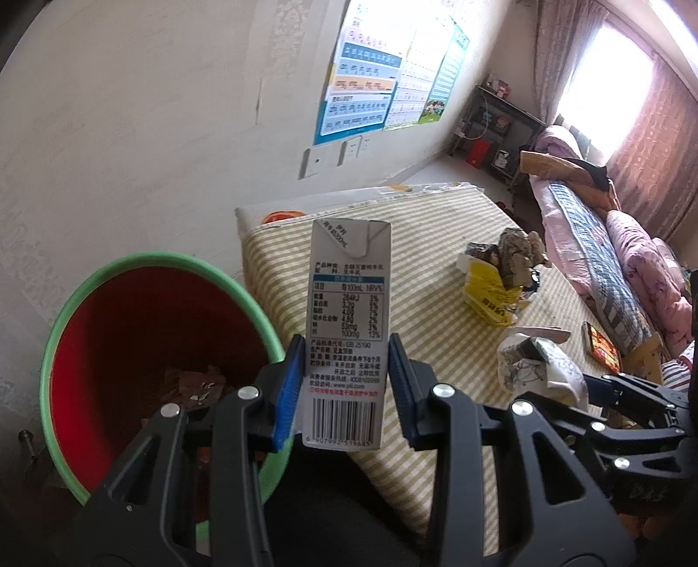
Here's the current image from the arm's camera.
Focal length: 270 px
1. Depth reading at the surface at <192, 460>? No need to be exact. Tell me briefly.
The surface at <192, 460> sits about 58 millimetres away.
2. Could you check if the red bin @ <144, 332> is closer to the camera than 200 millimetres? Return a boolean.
false
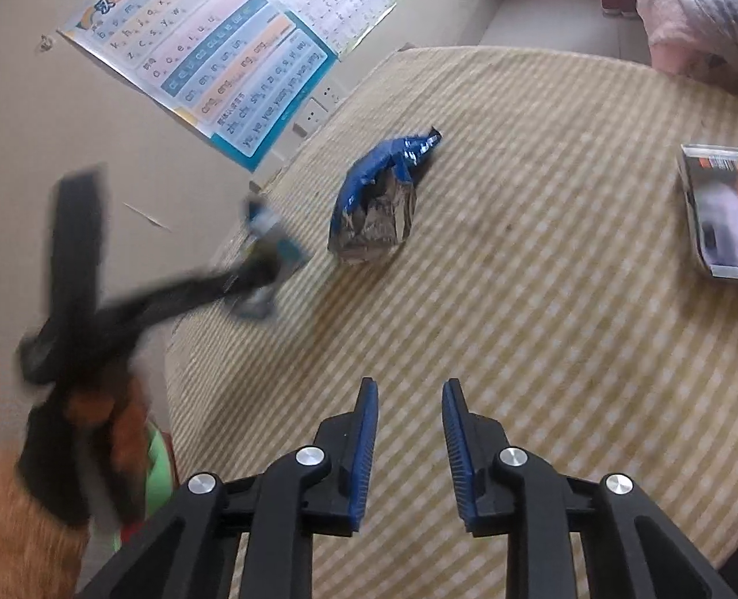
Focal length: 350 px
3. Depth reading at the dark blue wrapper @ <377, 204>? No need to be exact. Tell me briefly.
The dark blue wrapper @ <377, 204> sits about 209 millimetres away.
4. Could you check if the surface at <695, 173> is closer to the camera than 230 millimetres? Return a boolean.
true
